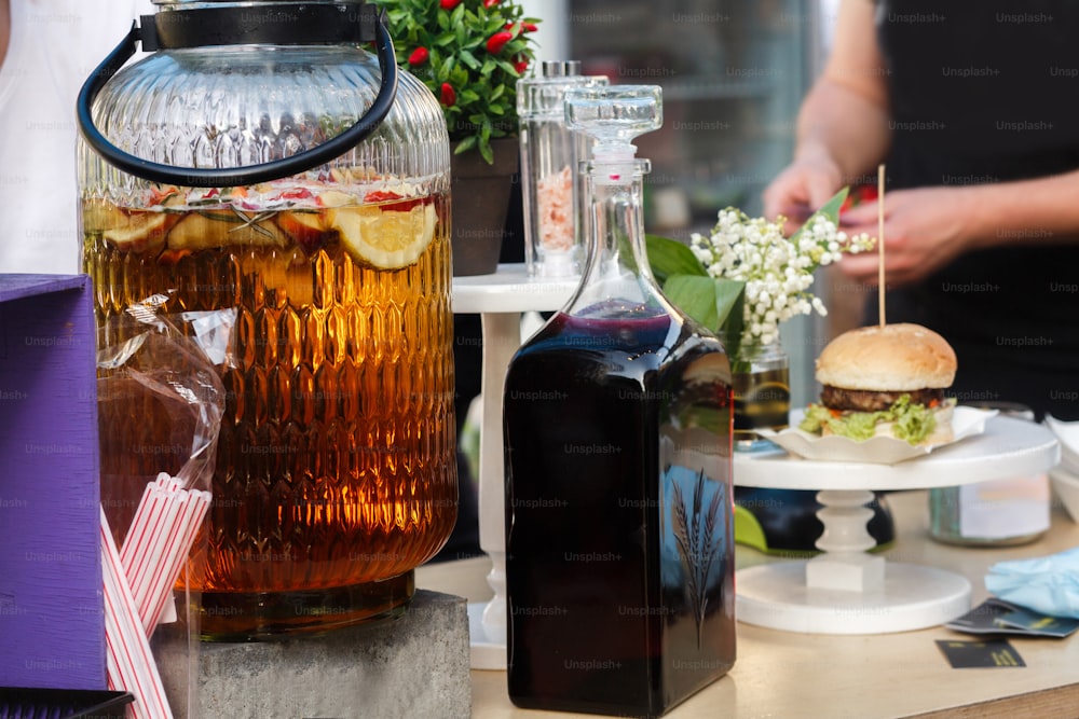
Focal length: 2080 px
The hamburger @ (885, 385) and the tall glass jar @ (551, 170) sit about 0.3 m from each other.
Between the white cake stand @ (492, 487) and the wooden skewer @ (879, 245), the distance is 0.3 m.
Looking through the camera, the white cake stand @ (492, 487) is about 1.4 m away.
